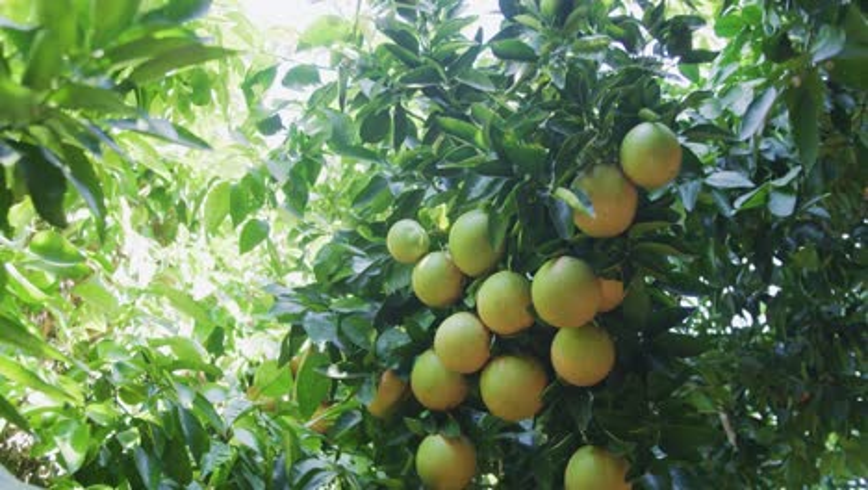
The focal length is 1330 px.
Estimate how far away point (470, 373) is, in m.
1.53
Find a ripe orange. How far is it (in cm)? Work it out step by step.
Location: (564, 292)
Opposite edges: (555, 258), (574, 327)
Apparent size = √((574 - 555)² + (327 - 258)²) = 72 px
True size ≈ 7.2 cm
Depth = focal length · true size / apparent size = 1330 · 7.2 / 72 = 133.0 cm
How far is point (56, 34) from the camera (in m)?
1.02
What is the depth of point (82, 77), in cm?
104.7
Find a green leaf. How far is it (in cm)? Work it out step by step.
Location: (175, 62)
Opposite edges: (128, 77), (232, 51)
Apparent size = √((232 - 128)² + (77 - 51)²) = 107 px
True size ≈ 8.7 cm
Depth = focal length · true size / apparent size = 1330 · 8.7 / 107 = 108.1 cm
